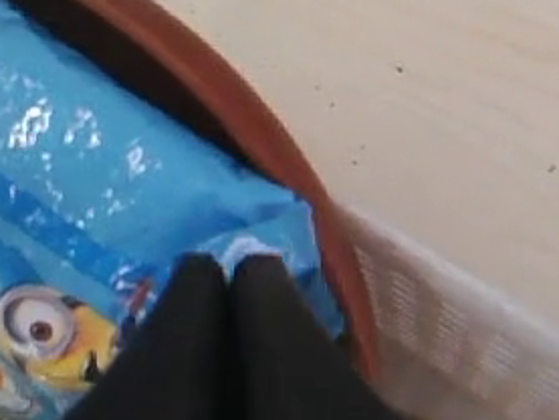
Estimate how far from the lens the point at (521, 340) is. 181 millimetres.
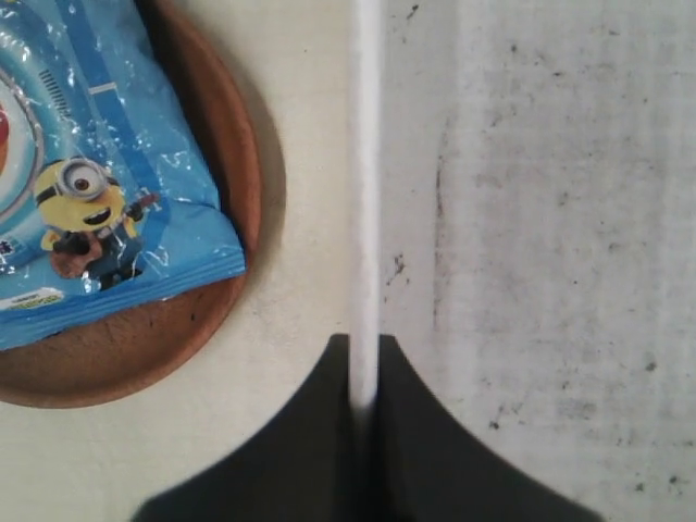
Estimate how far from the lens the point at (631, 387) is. 177 millimetres.
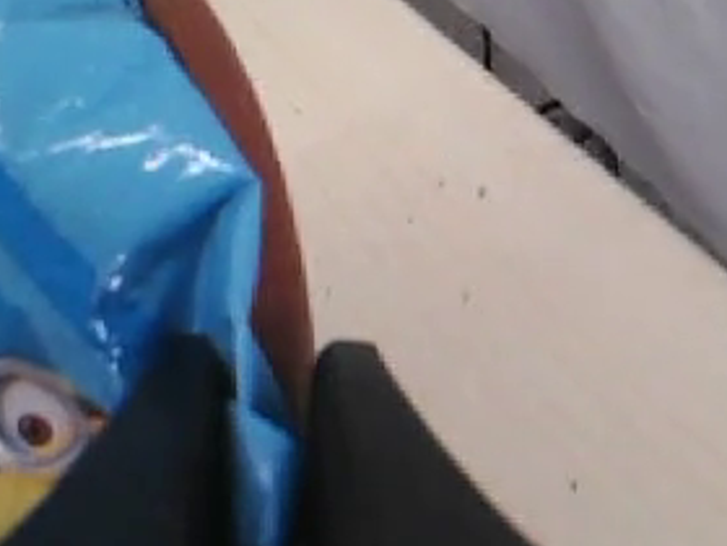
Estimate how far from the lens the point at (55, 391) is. 112 millimetres.
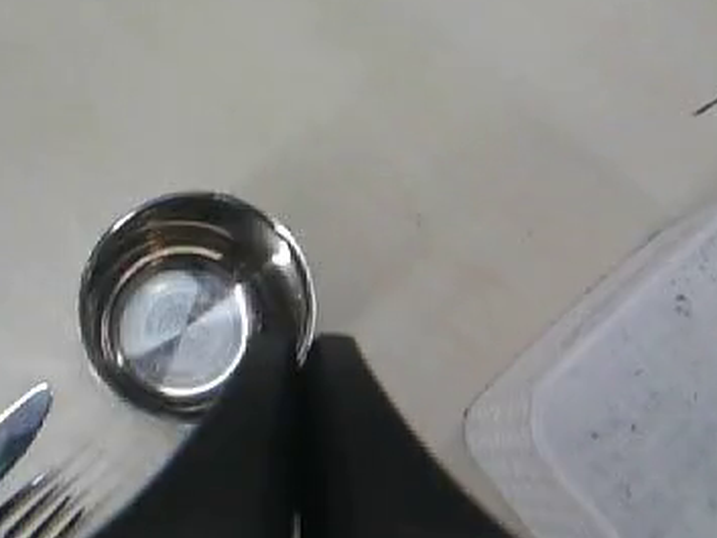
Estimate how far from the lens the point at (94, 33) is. 361 millimetres.
